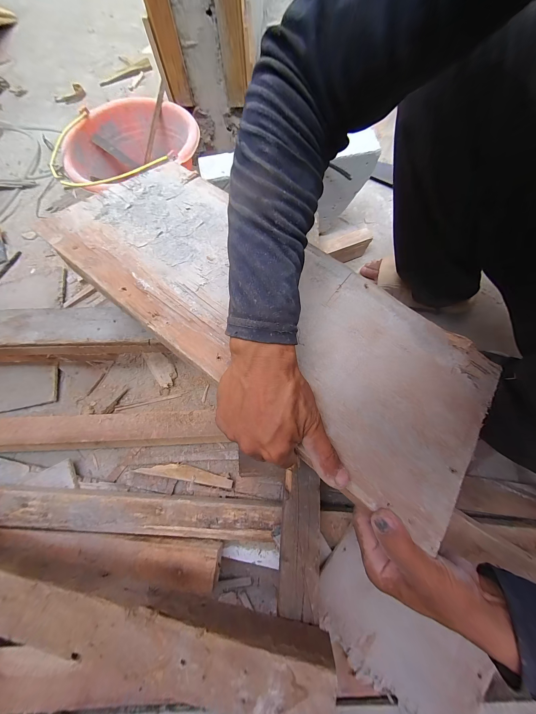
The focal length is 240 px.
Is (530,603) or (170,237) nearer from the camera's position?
(530,603)

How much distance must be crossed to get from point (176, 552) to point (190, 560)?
25 millimetres

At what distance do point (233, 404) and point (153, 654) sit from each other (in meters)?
0.269

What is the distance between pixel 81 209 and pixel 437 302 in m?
0.681

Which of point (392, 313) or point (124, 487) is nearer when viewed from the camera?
point (392, 313)

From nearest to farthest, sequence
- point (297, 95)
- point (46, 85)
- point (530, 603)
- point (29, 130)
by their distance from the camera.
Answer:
point (297, 95) < point (530, 603) < point (29, 130) < point (46, 85)

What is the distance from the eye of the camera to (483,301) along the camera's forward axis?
1.986ft

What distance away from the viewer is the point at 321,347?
29.0 cm

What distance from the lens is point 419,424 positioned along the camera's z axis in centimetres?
26.4

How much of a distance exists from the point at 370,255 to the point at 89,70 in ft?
4.418

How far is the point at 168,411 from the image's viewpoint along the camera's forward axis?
1.626 ft

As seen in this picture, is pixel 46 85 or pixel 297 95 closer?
pixel 297 95

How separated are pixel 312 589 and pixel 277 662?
8.6cm

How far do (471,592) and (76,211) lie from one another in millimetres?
617

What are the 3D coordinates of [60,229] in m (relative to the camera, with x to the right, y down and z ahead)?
(-0.279, -0.172, 0.318)

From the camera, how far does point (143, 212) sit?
13.80 inches

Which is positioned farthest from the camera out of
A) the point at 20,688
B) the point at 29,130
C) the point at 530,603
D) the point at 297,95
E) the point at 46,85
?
the point at 46,85

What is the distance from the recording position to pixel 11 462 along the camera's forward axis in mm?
477

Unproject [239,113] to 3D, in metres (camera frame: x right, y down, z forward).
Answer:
(-0.076, -0.646, 0.626)

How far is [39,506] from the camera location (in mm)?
408

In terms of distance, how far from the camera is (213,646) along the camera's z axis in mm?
236

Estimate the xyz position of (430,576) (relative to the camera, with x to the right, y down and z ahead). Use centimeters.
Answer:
(13.8, 18.6, 20.1)

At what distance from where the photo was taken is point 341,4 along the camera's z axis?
14.2 centimetres
